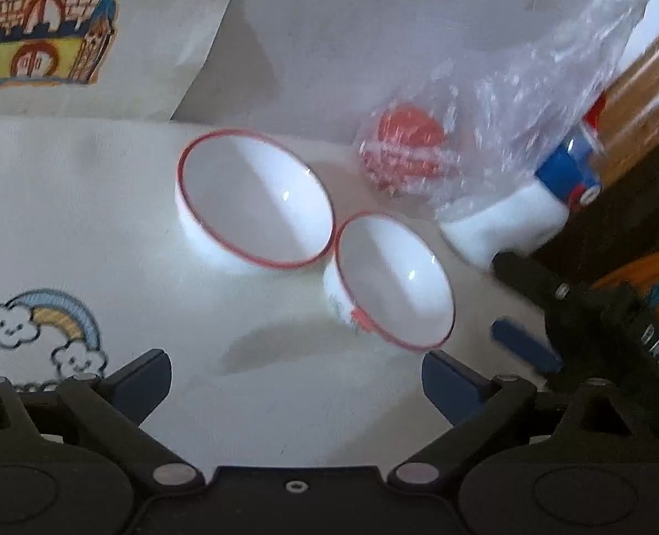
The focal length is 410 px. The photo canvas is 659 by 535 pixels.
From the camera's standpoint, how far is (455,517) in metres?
0.050

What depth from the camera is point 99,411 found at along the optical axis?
0.073 m

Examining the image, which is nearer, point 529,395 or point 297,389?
point 529,395

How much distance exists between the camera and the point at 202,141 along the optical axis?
0.200 m

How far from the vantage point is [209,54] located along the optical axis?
21.8 centimetres

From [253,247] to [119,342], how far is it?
9.3 cm

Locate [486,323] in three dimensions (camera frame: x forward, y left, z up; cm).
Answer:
(32.2, -12.9, -4.6)

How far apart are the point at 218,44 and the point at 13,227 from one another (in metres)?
0.156

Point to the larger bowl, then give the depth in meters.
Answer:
[254,200], 0.235 meters

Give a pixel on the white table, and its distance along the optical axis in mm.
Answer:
(14,217), 154 mm

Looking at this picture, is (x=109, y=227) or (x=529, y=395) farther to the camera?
(x=109, y=227)

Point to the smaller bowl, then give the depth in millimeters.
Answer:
(389,282), 262 millimeters

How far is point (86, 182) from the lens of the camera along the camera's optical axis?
0.187 m

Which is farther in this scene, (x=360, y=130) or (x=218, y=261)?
(x=360, y=130)

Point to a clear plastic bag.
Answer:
(503, 117)

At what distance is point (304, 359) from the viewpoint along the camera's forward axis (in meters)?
0.211

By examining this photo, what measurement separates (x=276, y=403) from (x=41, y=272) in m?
0.125

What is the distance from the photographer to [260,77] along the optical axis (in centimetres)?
25.5

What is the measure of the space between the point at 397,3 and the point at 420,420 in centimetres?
26.8

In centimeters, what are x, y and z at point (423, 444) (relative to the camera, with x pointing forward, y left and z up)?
(22.3, -5.6, -10.3)

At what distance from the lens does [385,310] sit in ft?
0.838
